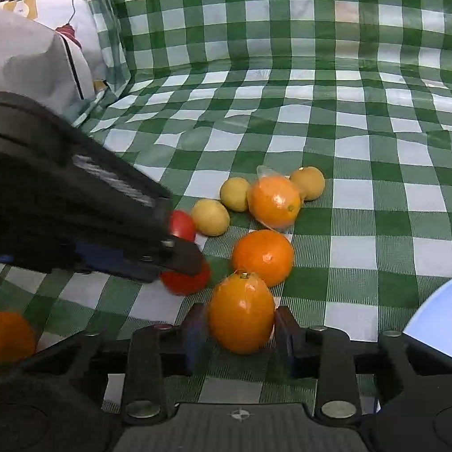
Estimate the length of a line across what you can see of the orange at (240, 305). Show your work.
True size ≈ 3.6 cm
Opposite edges: (238, 353), (243, 272)
Size in the image = √((243 − 238)² + (353 − 272)²) = 81 px
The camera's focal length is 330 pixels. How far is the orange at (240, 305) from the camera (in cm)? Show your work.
Distance = focal length × true size ÷ size in the image = 330 × 3.6 ÷ 81 = 14.7 cm
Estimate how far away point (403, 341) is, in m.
0.086
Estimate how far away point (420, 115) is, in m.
0.318
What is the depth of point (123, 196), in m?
0.104
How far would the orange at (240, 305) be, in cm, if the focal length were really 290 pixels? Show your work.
Distance = focal length × true size ÷ size in the image = 290 × 3.6 ÷ 81 = 12.9 cm
